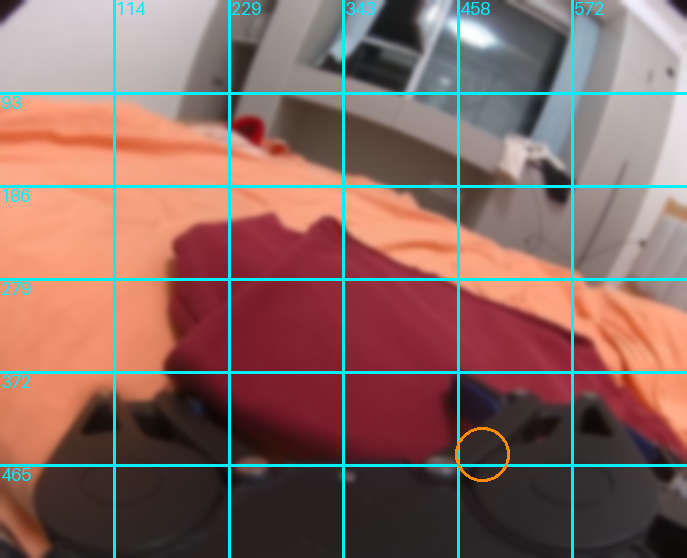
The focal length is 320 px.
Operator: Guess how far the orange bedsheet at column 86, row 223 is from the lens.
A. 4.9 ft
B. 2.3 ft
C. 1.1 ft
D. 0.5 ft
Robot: D. 0.5 ft
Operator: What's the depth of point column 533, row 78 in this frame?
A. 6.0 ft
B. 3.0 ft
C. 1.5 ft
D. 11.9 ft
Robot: A. 6.0 ft
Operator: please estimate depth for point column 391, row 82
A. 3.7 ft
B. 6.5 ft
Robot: B. 6.5 ft
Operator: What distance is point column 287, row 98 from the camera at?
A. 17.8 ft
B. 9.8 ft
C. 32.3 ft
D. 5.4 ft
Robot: D. 5.4 ft
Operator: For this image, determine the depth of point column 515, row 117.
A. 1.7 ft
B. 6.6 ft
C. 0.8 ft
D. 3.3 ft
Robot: B. 6.6 ft
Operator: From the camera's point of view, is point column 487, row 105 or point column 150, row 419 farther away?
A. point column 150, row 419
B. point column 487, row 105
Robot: B. point column 487, row 105
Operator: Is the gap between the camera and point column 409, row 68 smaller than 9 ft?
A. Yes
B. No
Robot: A. Yes
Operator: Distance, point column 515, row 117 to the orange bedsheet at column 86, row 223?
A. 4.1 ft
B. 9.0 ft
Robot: B. 9.0 ft
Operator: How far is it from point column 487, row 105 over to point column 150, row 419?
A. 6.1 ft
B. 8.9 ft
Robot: B. 8.9 ft
